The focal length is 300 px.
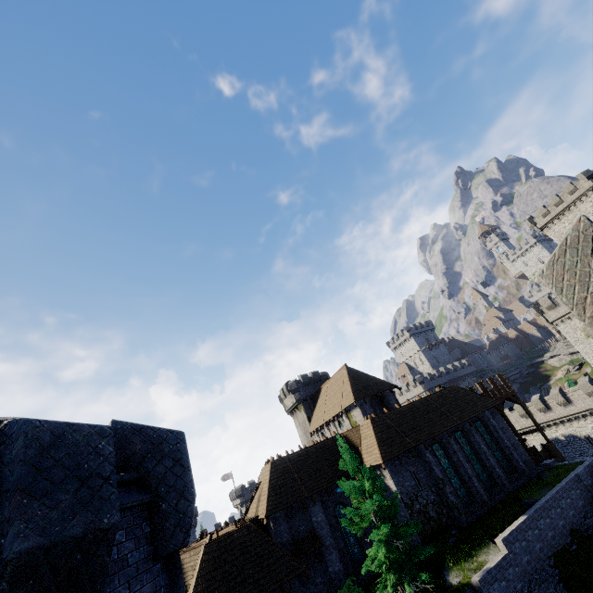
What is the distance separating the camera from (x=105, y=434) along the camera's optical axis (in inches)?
158

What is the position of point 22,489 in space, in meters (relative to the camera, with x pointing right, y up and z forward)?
(-2.58, -1.82, 2.79)

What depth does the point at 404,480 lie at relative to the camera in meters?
22.8

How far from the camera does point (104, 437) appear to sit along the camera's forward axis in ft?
13.1

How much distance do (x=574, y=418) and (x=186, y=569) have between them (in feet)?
165

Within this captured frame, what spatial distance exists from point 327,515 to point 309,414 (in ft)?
84.8

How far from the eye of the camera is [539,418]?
44.5 m

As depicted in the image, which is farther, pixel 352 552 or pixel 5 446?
pixel 352 552

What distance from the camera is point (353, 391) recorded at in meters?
36.5

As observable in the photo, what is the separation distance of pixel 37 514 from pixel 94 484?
28.9 inches

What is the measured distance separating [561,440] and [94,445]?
5961 centimetres

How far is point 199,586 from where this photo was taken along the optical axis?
53.6 feet

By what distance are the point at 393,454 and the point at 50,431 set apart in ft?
81.9

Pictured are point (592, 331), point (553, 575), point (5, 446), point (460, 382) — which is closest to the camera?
point (5, 446)

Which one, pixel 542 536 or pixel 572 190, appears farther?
pixel 572 190

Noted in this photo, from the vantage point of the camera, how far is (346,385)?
1524 inches

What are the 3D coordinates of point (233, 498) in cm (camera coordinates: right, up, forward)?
(-1388, -4473, 6581)

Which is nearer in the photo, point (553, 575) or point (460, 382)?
point (553, 575)

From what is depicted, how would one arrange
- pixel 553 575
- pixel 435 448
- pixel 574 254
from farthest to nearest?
pixel 435 448 > pixel 553 575 > pixel 574 254

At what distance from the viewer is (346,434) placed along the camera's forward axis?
2775 cm

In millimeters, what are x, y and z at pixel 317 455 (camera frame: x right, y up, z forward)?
(1802, -13733, 25625)

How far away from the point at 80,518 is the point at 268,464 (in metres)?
25.0

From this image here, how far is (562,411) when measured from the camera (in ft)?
137
